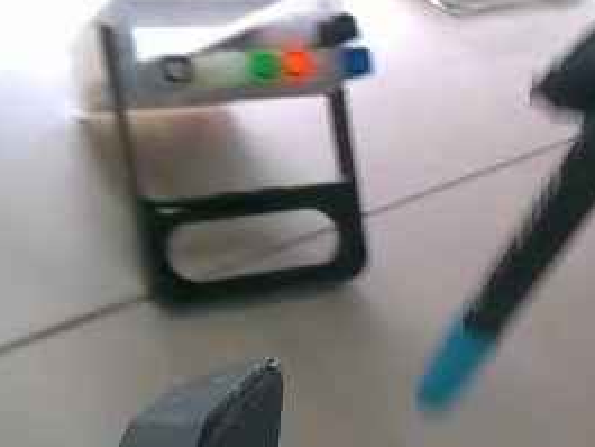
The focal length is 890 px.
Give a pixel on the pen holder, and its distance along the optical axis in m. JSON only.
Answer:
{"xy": [239, 124], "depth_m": 0.400}

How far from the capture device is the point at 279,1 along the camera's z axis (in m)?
0.316

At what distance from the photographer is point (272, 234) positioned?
1.096ft

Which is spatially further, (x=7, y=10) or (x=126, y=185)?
(x=7, y=10)

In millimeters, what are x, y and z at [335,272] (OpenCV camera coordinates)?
(14, 18, 313)

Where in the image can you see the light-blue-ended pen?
[571, 205]

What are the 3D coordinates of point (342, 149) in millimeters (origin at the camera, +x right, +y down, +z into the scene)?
(17, -26, 318)

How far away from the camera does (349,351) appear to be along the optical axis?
0.955 feet

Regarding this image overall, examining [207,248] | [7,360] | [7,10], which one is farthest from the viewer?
[7,10]

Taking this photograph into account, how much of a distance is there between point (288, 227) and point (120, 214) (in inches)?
2.42

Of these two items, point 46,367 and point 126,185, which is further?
point 126,185

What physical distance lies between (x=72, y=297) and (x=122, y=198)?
0.059m

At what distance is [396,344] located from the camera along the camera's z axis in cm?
29.5

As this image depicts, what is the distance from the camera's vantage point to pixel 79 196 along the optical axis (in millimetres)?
347

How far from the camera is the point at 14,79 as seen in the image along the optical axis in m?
0.414

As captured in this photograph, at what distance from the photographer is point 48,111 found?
0.395 meters

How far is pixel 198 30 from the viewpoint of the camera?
1.016 feet

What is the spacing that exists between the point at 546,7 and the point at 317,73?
1.057 ft

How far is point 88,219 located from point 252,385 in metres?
0.256
